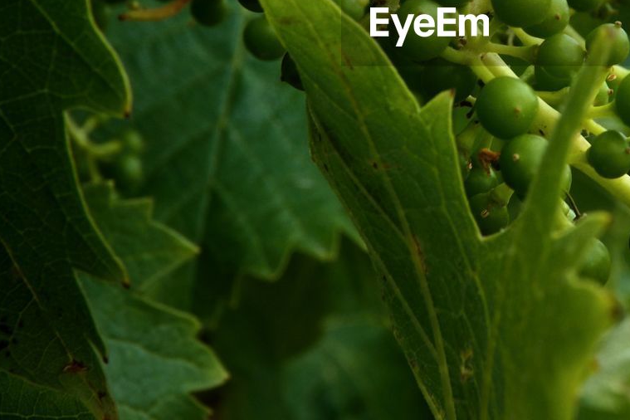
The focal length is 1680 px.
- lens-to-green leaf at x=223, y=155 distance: 229 mm
